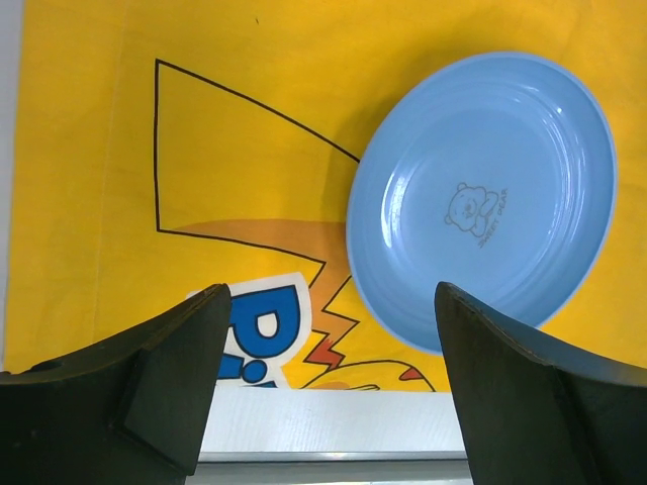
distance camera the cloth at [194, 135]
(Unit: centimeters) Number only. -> 21.8
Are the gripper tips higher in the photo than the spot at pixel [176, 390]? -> yes
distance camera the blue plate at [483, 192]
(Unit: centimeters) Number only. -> 27.3
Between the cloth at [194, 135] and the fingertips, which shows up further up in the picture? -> the cloth at [194, 135]
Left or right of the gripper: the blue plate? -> right
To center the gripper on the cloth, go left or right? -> left
